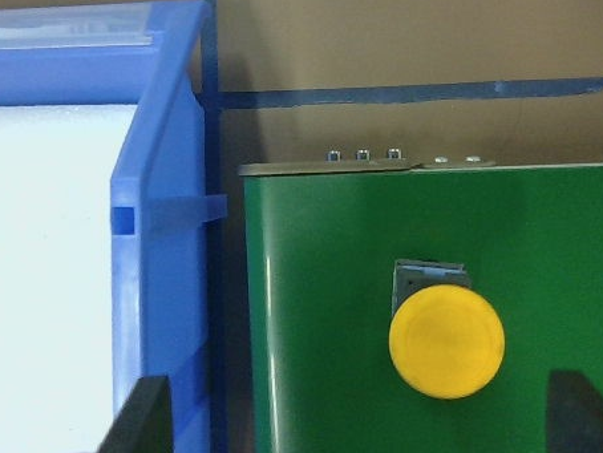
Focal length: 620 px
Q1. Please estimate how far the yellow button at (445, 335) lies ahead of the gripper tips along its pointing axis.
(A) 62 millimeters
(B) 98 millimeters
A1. B

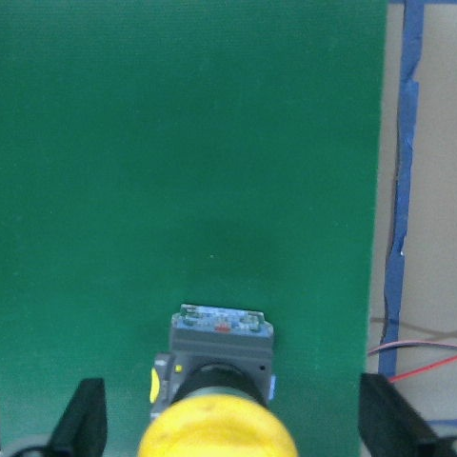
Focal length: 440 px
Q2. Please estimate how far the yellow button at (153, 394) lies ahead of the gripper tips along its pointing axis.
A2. 9 millimeters.

